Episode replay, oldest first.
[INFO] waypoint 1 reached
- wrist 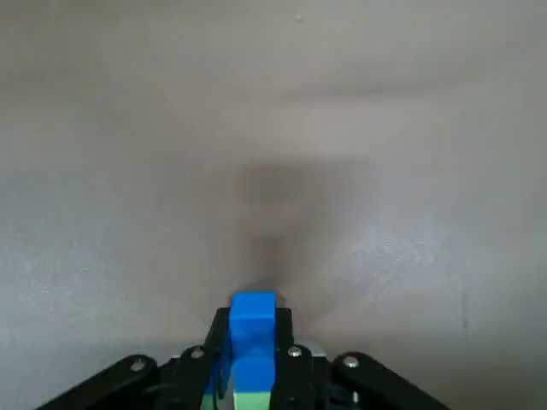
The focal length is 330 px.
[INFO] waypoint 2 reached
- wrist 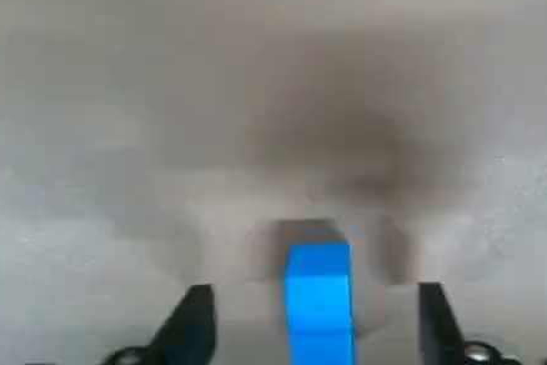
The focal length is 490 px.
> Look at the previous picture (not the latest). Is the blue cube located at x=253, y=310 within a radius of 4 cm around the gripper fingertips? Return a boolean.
true
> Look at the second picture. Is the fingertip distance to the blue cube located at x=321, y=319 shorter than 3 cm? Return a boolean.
true
